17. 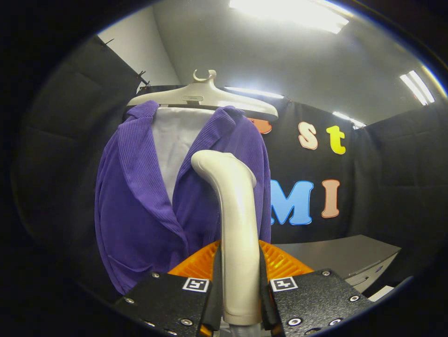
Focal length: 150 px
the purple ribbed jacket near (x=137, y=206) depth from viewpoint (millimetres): 208
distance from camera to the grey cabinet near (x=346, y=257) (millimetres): 285
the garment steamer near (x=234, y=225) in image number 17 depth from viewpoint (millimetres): 110
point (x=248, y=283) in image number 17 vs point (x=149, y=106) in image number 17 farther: point (x=149, y=106) in image number 17
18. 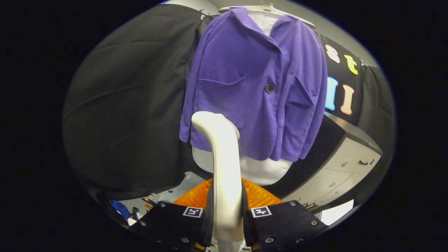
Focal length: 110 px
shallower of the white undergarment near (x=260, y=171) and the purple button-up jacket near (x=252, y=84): purple button-up jacket
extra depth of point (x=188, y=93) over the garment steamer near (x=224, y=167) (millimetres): 165
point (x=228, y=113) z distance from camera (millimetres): 262
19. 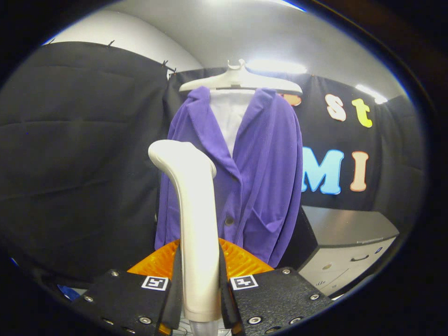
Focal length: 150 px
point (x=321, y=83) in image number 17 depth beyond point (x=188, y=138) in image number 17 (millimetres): 1539
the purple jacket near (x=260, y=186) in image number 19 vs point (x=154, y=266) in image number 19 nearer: point (x=154, y=266) in image number 19
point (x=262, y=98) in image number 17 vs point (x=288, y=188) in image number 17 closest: point (x=288, y=188) in image number 17
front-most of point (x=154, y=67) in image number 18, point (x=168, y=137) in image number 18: point (x=154, y=67) in image number 18
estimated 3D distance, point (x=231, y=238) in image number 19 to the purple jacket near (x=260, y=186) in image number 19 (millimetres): 146
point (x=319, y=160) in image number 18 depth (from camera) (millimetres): 265
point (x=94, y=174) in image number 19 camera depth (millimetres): 562
